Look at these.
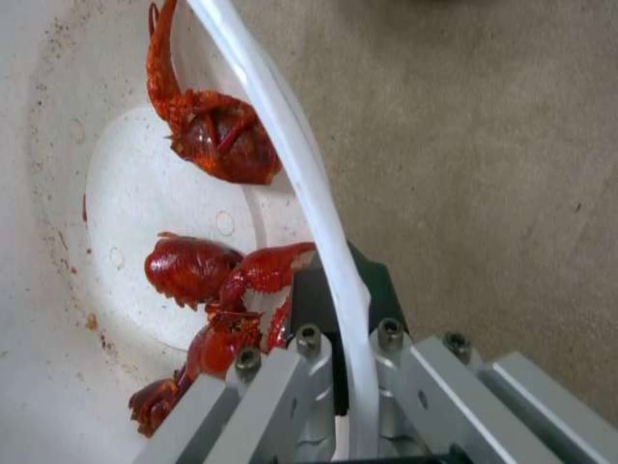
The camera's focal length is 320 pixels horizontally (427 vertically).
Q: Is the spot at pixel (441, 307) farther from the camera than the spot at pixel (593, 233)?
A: yes
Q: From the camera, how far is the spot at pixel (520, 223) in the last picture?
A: 0.632 m
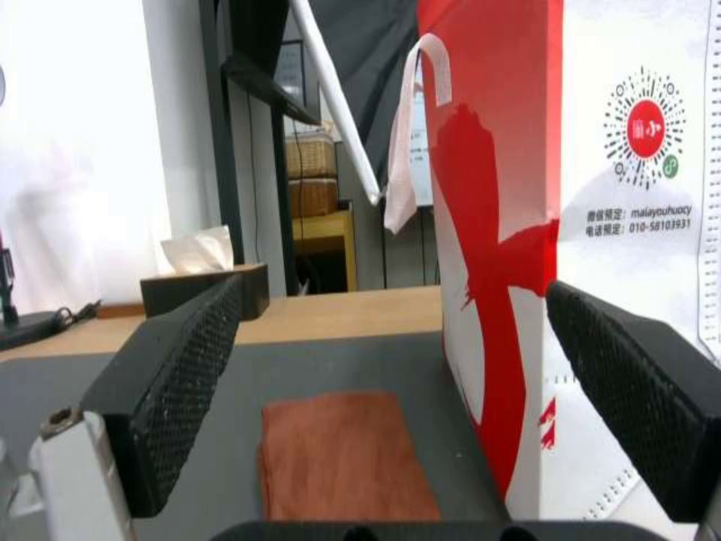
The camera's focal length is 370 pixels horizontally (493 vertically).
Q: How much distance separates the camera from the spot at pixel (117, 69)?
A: 0.832 m
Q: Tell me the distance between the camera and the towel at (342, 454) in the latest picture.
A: 0.271 m
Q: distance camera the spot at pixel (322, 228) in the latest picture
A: 2.301 m
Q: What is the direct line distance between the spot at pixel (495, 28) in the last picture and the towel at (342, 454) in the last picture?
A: 0.230 m
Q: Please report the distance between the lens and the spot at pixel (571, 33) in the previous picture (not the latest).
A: 0.557 m
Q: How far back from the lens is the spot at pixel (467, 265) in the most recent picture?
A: 0.264 m
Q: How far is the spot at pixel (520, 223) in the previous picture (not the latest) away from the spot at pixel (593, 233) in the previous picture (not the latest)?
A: 0.114 m
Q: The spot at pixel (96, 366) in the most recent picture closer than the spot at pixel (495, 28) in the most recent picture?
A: no
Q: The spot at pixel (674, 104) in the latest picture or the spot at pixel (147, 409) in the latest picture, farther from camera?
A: the spot at pixel (674, 104) in the latest picture
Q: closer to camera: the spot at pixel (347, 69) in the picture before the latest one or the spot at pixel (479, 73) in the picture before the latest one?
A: the spot at pixel (479, 73) in the picture before the latest one
